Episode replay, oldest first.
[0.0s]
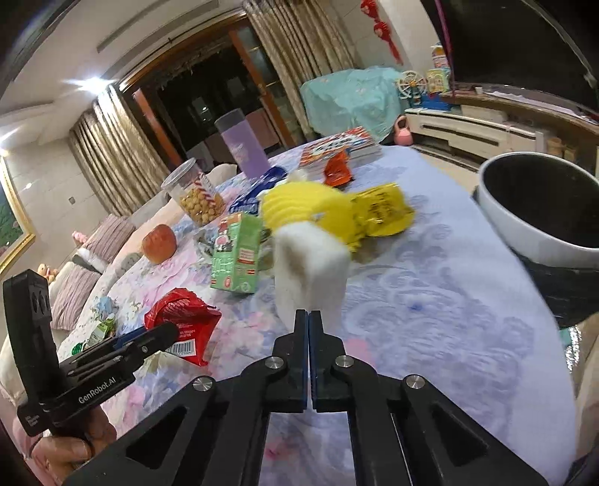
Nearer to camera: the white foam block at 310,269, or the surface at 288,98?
white foam block at 310,269
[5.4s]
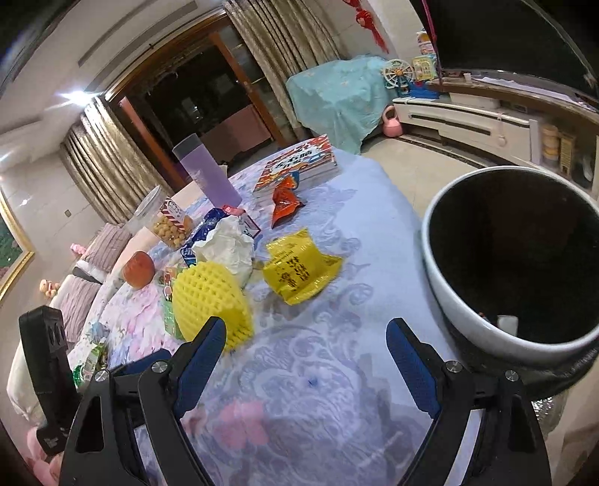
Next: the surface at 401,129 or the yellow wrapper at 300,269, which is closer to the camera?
yellow wrapper at 300,269
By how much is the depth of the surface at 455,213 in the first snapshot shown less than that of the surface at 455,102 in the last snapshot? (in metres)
0.69
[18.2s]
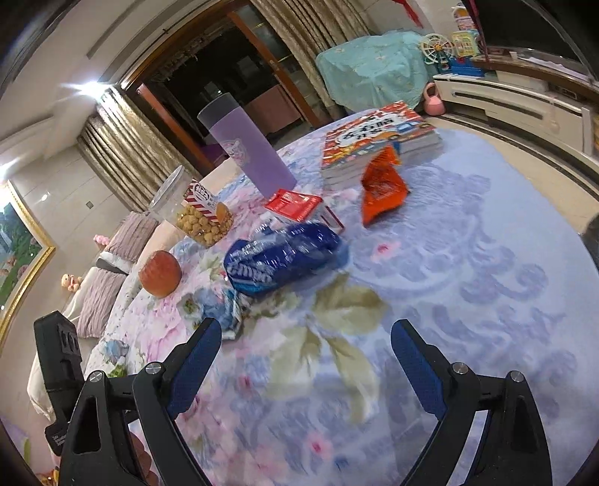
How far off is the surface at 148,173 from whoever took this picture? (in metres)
2.14
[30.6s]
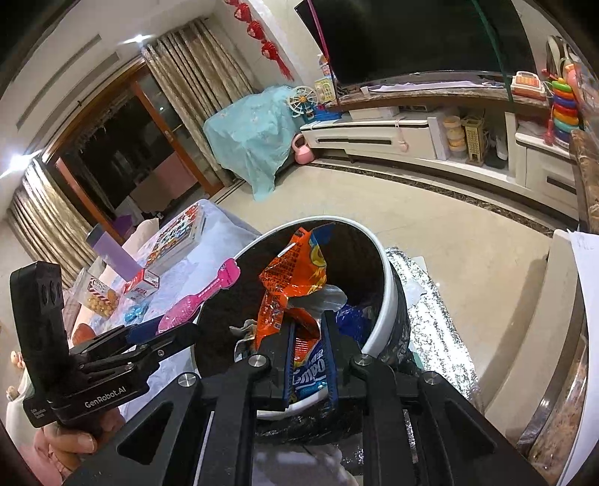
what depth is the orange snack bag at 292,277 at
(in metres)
0.13
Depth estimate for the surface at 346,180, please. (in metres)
1.36
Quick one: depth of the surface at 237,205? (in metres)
1.96
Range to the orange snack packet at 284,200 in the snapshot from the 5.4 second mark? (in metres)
0.34
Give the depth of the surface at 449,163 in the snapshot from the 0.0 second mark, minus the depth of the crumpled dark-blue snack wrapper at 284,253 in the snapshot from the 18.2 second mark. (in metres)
1.03
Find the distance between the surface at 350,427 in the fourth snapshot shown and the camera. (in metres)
0.12
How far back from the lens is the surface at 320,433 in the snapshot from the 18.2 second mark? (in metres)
0.11
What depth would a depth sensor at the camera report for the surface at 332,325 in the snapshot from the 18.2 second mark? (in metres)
0.16
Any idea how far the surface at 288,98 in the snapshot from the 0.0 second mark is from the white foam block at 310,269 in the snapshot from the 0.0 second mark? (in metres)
2.69
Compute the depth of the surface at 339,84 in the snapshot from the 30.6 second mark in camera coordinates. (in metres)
1.12
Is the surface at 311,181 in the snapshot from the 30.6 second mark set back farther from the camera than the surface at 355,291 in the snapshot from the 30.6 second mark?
Yep
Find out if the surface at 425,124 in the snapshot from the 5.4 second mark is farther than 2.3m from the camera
Nope
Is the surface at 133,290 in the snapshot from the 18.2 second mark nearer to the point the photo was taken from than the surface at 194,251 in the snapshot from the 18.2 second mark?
Nope
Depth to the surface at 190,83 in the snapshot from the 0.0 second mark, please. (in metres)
2.36
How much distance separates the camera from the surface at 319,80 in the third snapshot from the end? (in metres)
1.64
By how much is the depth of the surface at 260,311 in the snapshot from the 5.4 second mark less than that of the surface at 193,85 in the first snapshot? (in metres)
2.18
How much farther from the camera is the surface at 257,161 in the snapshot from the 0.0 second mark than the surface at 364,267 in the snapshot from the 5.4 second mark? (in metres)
0.26
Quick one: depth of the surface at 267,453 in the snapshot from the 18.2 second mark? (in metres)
0.12
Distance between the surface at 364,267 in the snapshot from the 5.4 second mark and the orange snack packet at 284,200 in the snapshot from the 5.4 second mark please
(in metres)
0.19
